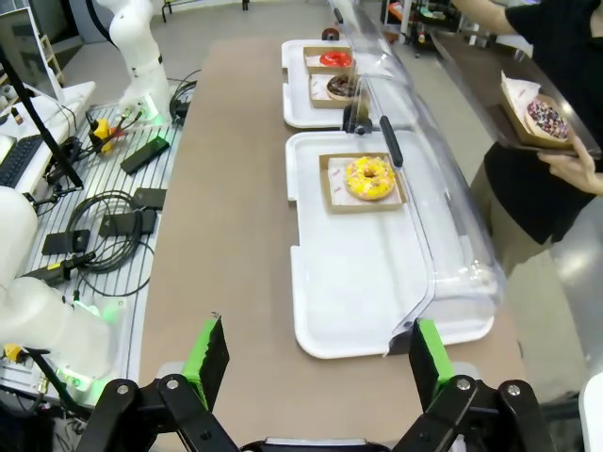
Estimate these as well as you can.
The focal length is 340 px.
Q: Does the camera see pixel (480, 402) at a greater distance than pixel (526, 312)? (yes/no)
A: No
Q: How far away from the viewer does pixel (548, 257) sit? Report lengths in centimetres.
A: 158.3 cm
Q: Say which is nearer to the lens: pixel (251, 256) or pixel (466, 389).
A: Pixel (466, 389)
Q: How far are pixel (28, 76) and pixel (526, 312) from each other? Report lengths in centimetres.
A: 228.3 cm
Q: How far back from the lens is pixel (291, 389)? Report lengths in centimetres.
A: 43.8 cm
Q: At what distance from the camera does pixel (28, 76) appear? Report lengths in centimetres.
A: 75.5 cm
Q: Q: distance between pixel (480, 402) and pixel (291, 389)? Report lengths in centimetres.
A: 39.6 cm
